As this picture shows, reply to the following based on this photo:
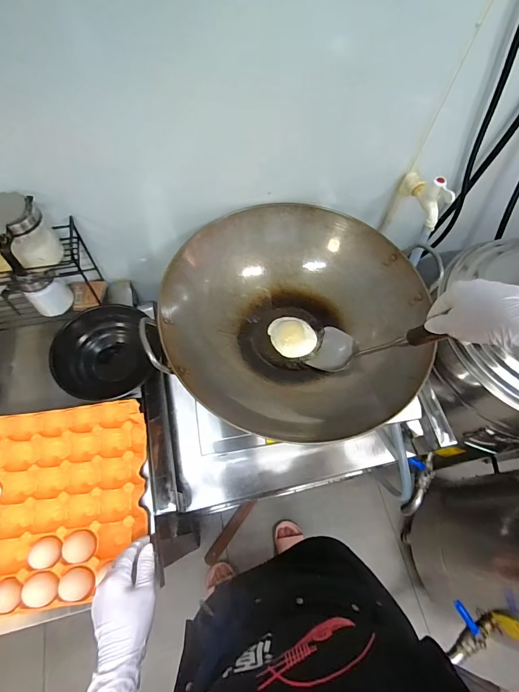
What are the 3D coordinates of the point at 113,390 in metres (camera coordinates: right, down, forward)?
(-0.291, 0.087, 0.705)

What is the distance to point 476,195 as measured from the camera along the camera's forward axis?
825mm

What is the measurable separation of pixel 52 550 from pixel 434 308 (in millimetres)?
642

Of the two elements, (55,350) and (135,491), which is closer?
(135,491)

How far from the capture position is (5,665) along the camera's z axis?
107.9 centimetres

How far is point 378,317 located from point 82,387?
1.880 ft

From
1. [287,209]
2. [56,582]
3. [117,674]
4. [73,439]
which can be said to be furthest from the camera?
[287,209]

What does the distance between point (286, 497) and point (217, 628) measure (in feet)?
3.035

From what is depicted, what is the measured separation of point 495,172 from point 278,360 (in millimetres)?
638

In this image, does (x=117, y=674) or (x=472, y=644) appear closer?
(x=117, y=674)

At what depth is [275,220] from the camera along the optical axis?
2.312ft

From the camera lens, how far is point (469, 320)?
1.212ft

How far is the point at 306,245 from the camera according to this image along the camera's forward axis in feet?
2.399

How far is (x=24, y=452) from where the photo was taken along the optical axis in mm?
608

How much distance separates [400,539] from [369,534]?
0.359 feet

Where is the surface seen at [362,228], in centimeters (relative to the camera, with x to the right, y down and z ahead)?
(19.4, -22.1, 66.5)

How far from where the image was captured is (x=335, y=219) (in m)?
0.696

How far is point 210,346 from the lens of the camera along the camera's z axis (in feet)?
2.089

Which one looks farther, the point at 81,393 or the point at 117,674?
the point at 81,393

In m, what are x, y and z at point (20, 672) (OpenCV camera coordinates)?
(-0.726, 0.991, 1.075)

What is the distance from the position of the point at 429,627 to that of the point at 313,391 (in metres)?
1.095

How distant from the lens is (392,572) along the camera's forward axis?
124.7 cm

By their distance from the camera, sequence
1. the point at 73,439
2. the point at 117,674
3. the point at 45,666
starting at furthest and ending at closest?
the point at 45,666 → the point at 73,439 → the point at 117,674
